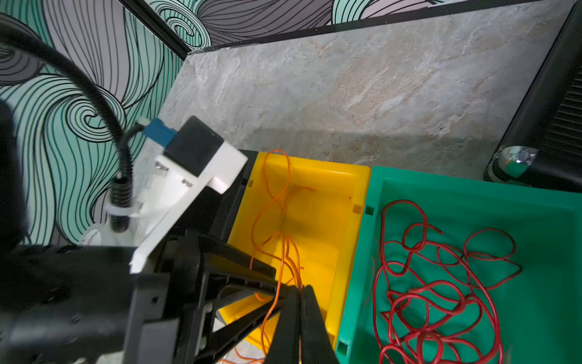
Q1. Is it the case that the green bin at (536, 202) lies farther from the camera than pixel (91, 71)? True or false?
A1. false

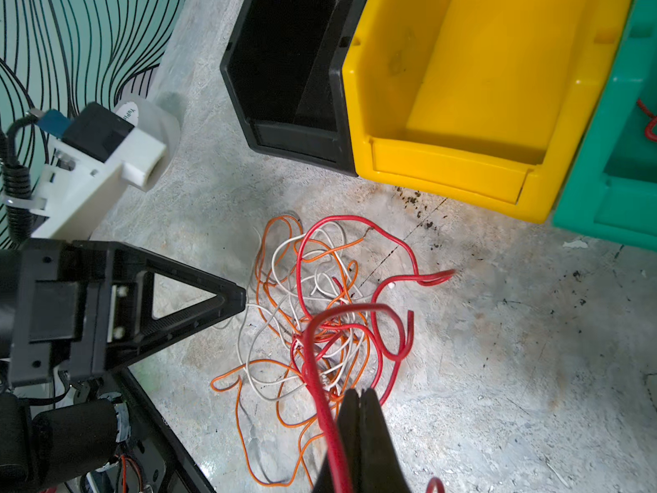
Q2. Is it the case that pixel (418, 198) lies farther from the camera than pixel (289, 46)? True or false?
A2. false

